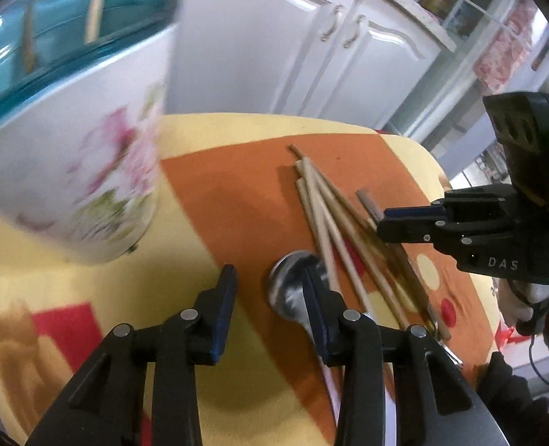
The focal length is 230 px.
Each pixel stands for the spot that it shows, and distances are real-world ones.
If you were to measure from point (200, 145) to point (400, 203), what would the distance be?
203 millimetres

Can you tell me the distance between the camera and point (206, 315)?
7.9 centimetres

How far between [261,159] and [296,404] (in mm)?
179

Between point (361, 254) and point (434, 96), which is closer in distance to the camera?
point (361, 254)

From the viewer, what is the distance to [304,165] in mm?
184

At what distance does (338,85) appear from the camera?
54.6cm

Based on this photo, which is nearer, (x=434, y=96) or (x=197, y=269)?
(x=197, y=269)

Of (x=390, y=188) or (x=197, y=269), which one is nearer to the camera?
(x=197, y=269)

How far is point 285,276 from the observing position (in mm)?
131

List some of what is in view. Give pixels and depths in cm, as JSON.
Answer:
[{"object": "steel spoon", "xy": [290, 288], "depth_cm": 12.8}]

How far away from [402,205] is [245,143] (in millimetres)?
170

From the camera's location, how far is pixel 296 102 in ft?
1.850

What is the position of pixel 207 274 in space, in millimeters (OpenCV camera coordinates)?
(-39, 30, 127)

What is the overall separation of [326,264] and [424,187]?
8.23 inches

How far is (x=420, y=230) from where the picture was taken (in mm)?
131

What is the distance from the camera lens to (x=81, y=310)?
90mm

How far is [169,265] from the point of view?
12.2cm

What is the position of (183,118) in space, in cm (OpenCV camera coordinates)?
(-8.1, -9.3, 17.8)
